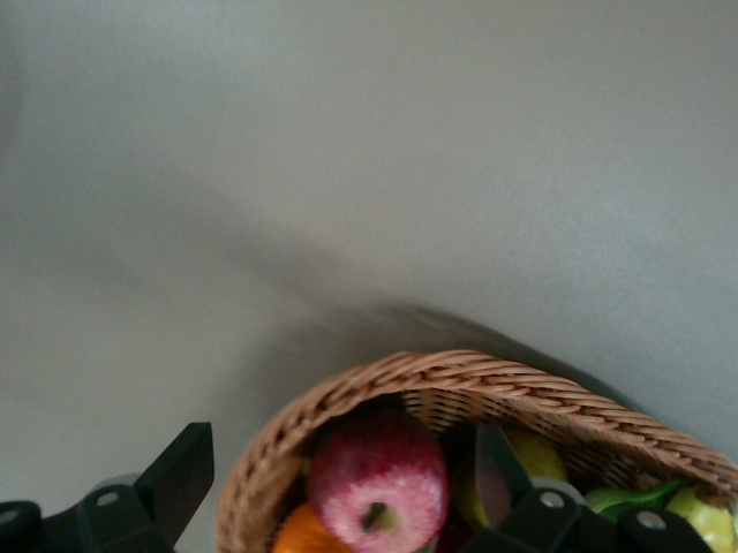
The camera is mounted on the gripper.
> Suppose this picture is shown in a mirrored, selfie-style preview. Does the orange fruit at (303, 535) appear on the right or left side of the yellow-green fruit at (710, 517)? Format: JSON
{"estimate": "right"}
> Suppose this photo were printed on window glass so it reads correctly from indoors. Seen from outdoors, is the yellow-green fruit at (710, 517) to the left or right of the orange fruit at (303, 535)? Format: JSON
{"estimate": "left"}
